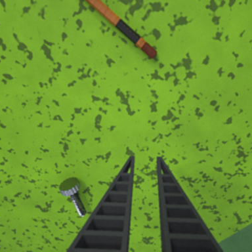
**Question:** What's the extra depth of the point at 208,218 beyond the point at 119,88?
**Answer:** 7 cm

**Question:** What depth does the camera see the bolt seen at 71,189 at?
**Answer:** 25 cm

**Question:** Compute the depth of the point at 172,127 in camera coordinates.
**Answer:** 22 cm

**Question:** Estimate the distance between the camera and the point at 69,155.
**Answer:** 25 cm

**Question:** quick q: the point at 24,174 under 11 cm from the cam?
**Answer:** nope

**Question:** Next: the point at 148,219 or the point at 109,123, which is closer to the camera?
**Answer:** the point at 109,123

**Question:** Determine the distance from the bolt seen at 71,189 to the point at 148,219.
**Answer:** 12 cm

